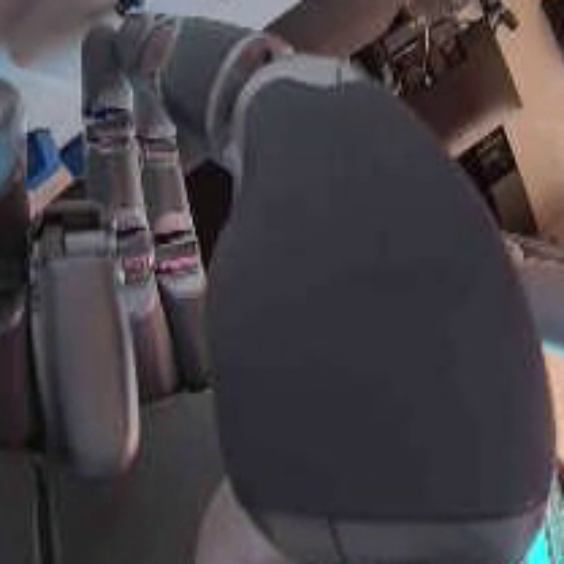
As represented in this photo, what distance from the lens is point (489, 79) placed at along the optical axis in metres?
1.33

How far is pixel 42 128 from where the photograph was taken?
144 mm

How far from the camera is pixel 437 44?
4.398 ft

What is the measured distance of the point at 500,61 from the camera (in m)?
1.30

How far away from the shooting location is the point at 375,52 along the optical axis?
0.65m

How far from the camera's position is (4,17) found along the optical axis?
0.08m
